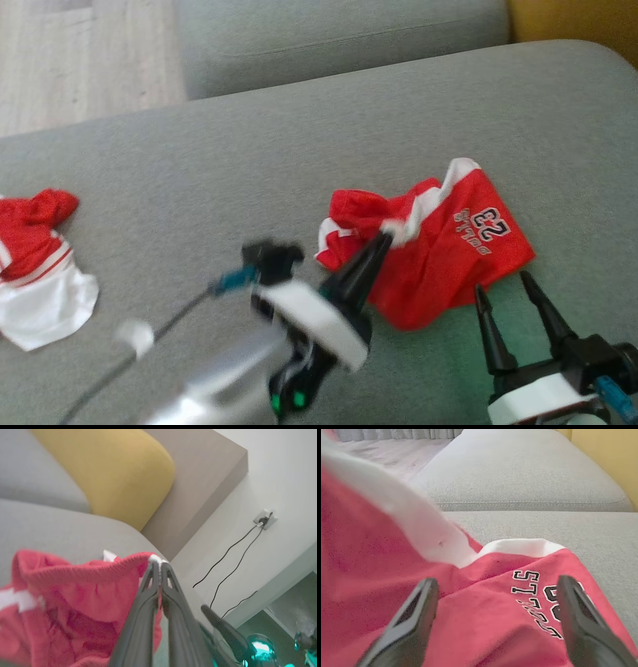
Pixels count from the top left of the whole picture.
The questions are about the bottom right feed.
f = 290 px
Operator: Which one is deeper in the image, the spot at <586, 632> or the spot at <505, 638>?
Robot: the spot at <505, 638>
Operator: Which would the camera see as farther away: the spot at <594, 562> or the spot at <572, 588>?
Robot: the spot at <594, 562>
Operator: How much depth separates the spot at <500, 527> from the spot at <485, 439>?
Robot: ~0.755 metres
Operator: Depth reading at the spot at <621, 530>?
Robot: ~0.382 metres
